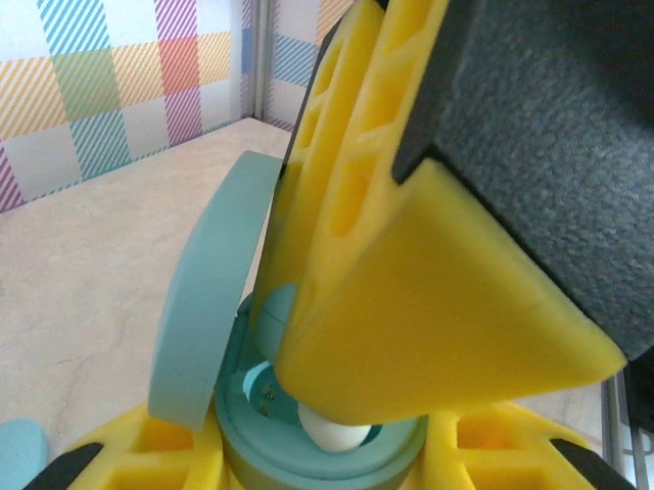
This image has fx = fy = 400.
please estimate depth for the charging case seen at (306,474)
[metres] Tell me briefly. Somewhere near 0.063 m.
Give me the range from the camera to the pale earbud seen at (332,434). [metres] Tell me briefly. 0.062 m or so.
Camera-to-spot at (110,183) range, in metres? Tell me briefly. Depth: 0.591 m.
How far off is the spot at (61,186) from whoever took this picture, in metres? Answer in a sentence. That's 0.581 m.
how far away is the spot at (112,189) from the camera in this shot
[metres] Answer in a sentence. It's about 0.580 m away.
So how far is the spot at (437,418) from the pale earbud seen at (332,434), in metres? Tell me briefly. Around 0.021 m, point to point.
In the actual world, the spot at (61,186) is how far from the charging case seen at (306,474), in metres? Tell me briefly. About 0.652 m, straight-line.
